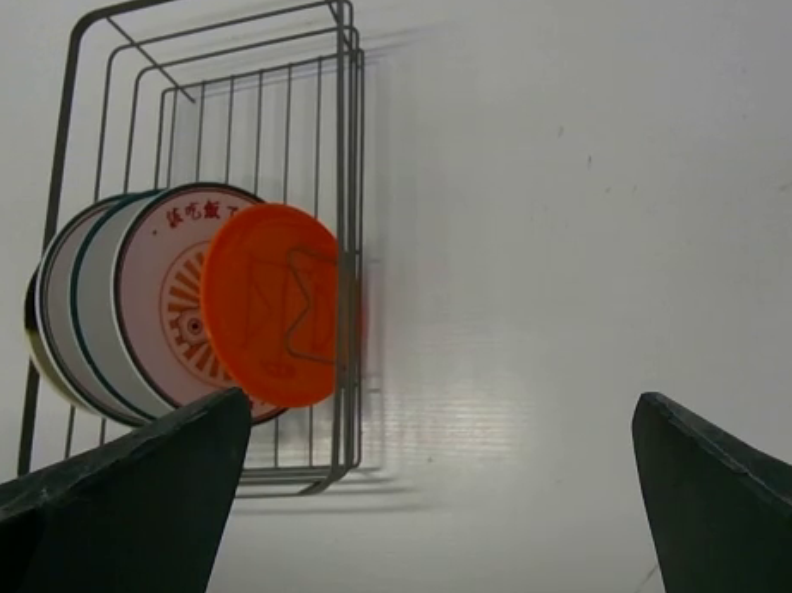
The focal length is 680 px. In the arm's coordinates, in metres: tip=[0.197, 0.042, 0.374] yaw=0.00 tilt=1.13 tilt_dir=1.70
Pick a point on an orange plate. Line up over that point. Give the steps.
Orange plate: at (270, 263)
Spot straight below the gripper: (594, 464)
Gap right in the picture ~ -0.217 m
Gap up in the picture ~ 0.140 m
Picture right, in the arm's axes = (cos(yaw), sin(yaw)) = (cos(0.00), sin(0.00)) = (1.000, 0.000)
Picture up, in the arm's axes = (-sin(yaw), cos(yaw)) = (0.000, 1.000)
Move = gap right * picture right + gap up * picture up = -0.217 * (1.000, 0.000) + 0.140 * (0.000, 1.000) = (-0.217, 0.140) m
Target = tip + move = (0.197, 0.042) + (-0.217, 0.140) = (-0.020, 0.182) m
Length of the move = sqrt((-0.217)**2 + 0.140**2) = 0.258 m
Lined up to begin with (within 0.02 m)? 0.258 >= 0.02, so no
